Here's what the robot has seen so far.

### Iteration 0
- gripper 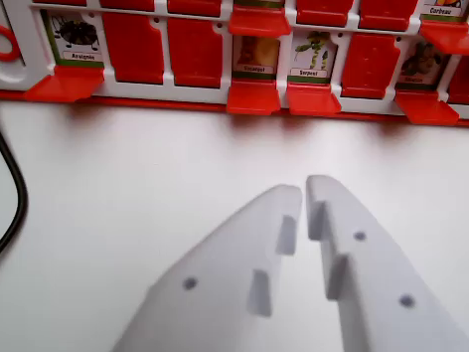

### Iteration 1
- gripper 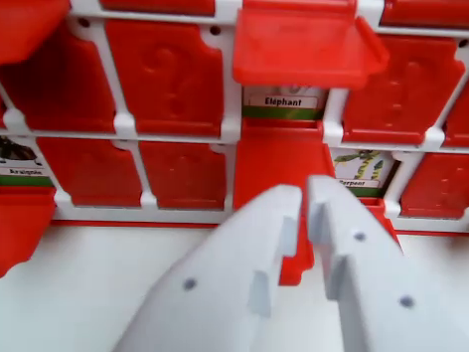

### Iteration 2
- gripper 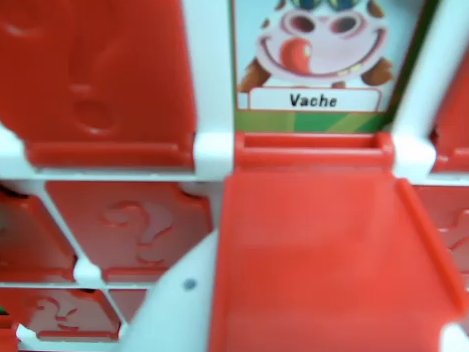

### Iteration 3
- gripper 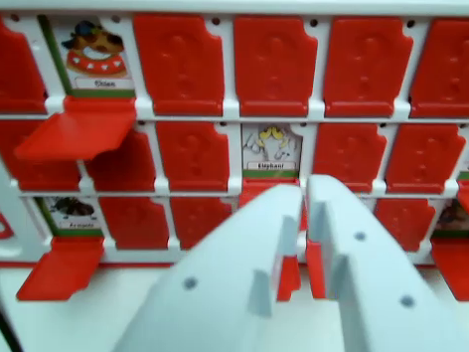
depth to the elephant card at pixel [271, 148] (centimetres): 14.6
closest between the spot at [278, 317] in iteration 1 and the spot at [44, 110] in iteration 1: spot at [44, 110] in iteration 1
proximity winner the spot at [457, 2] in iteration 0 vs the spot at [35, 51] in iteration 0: spot at [457, 2] in iteration 0
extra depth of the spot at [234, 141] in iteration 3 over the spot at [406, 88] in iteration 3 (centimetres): 2.3
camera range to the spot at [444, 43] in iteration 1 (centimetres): 7.8
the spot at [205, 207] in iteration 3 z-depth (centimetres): 16.2
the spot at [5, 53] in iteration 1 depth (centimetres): 6.1
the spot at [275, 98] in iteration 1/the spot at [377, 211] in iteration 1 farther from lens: spot at [377, 211] in iteration 1
